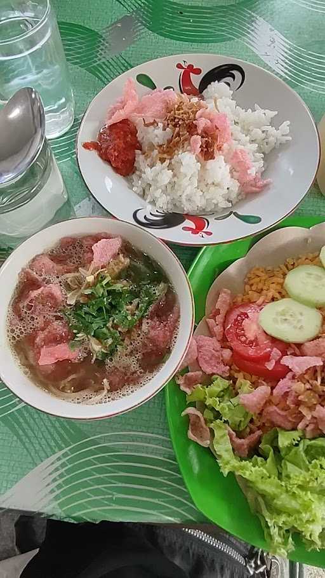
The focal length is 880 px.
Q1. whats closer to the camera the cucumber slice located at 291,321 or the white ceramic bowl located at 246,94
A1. cucumber slice

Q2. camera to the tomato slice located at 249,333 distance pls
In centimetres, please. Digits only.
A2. 66.7

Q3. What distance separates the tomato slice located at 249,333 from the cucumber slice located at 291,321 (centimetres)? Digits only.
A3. 3.2

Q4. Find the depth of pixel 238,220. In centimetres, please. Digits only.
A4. 69.9

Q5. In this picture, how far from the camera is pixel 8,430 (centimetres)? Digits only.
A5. 67.3

